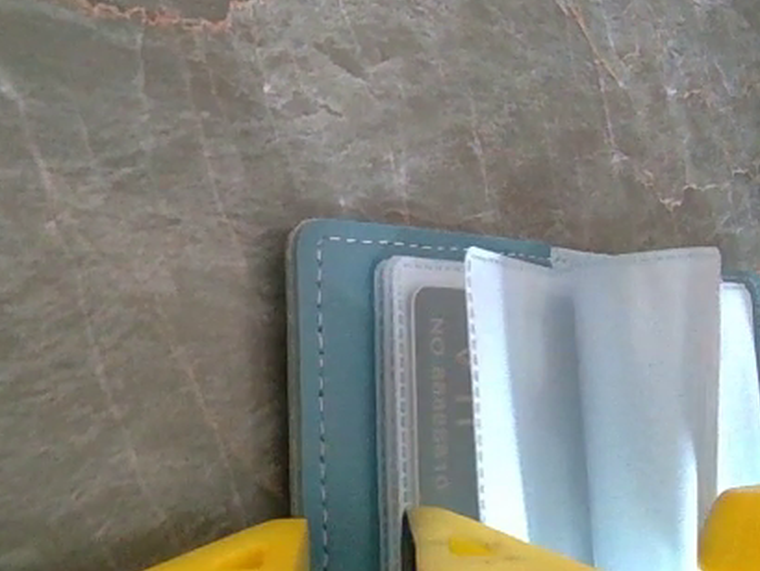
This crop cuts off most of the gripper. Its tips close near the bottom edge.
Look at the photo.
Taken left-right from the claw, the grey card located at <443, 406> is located 1 cm right.
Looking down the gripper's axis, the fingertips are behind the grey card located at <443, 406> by 2 cm.
